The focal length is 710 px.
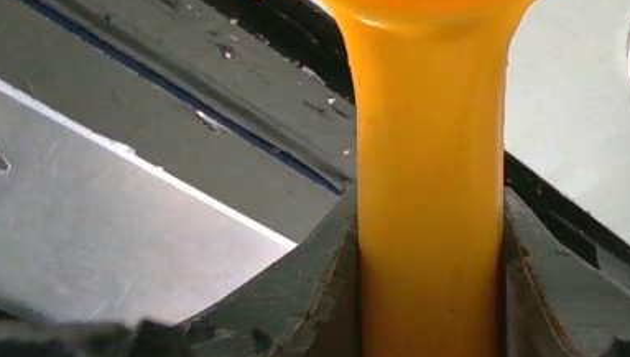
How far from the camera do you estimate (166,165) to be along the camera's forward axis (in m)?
0.416

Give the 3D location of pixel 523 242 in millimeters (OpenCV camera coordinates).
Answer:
(31, 10, 103)

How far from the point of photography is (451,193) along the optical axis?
0.337 ft

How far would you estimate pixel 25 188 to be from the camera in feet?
1.490

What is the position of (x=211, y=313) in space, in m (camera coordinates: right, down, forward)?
(-0.012, 0.016, 0.089)

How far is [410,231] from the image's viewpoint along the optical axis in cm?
10.5

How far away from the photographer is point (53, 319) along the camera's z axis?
0.581m

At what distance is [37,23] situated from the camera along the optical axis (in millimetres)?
349

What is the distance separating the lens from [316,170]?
40.3 cm

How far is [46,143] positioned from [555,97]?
0.910 ft

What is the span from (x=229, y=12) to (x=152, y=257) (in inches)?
8.59

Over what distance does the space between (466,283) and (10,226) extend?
0.439 m

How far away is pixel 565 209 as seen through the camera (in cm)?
41.4

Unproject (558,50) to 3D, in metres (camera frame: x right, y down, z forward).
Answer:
(0.113, -0.059, 0.313)

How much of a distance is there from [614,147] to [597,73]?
0.055m

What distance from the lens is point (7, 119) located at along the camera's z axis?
0.407m

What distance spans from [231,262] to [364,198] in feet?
1.272

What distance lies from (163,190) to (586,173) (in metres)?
0.243
